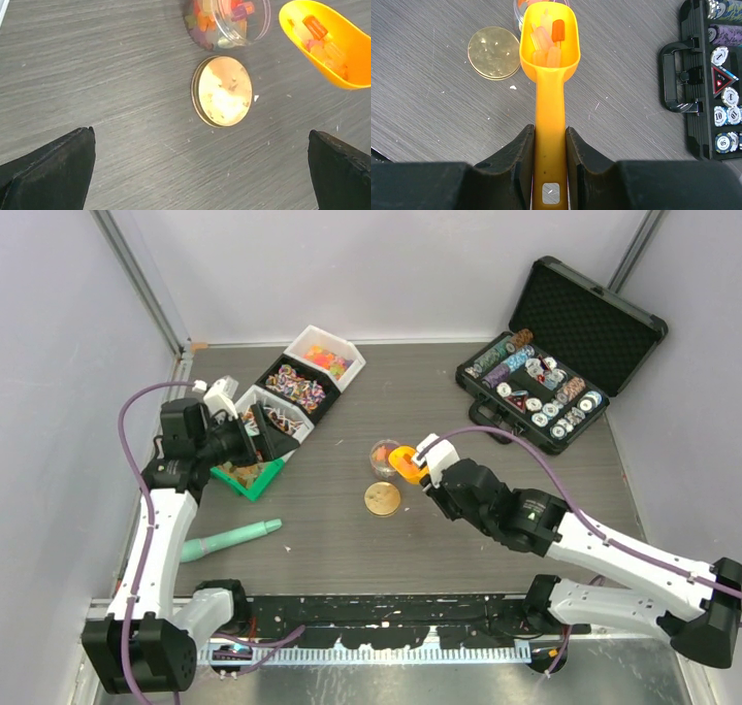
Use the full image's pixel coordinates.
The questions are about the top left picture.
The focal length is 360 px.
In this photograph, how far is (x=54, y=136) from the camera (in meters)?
0.33

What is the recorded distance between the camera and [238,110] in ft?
1.42

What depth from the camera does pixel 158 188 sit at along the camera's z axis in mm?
382

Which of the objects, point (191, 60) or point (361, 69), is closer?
point (361, 69)

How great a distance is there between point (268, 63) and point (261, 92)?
0.04 meters

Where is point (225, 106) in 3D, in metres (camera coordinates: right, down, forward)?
(0.047, 0.001, 0.421)

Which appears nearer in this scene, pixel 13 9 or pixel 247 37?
pixel 13 9

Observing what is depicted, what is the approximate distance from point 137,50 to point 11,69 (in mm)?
120

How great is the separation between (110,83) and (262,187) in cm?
24.0

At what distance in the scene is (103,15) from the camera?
354mm

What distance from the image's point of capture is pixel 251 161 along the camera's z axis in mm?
458

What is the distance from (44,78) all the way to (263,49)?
27.9 cm

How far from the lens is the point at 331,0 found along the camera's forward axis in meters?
0.57

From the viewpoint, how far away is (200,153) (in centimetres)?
41.4

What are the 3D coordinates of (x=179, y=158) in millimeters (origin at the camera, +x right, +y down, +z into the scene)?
(-6, 58, 398)

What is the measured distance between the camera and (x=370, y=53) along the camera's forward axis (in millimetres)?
356

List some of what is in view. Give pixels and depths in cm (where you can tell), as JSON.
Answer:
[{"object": "flat gold disc", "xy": [221, 92], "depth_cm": 41.8}, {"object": "small clear round plastic jar", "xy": [228, 8]}]

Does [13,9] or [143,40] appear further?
[143,40]
